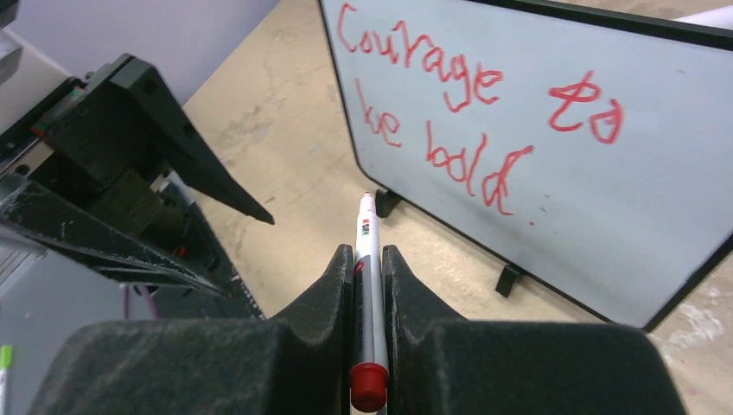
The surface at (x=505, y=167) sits 25.6 cm from the camera.
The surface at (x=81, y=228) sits 18.4 cm from the camera.
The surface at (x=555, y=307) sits 31.3 cm from the camera.
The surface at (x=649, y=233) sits 20.6 cm from the camera.
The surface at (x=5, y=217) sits 15.8 cm from the camera.
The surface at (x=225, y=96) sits 64.8 cm from the camera.
